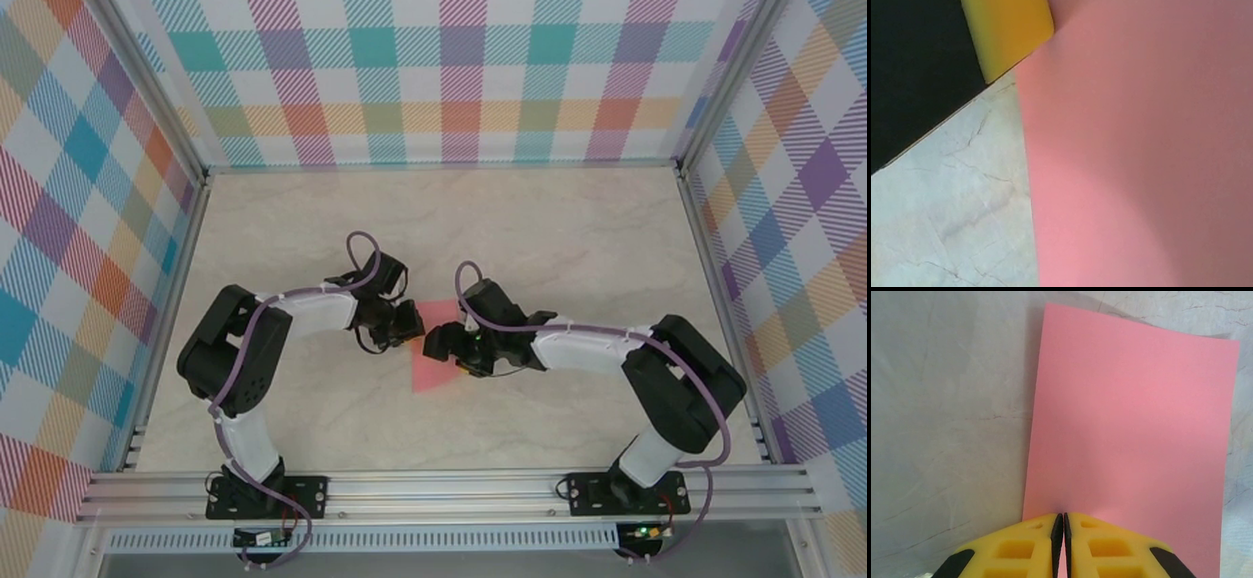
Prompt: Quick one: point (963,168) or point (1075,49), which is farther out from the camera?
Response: point (963,168)

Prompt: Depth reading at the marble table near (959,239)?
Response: 192 millimeters

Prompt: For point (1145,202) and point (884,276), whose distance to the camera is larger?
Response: point (884,276)

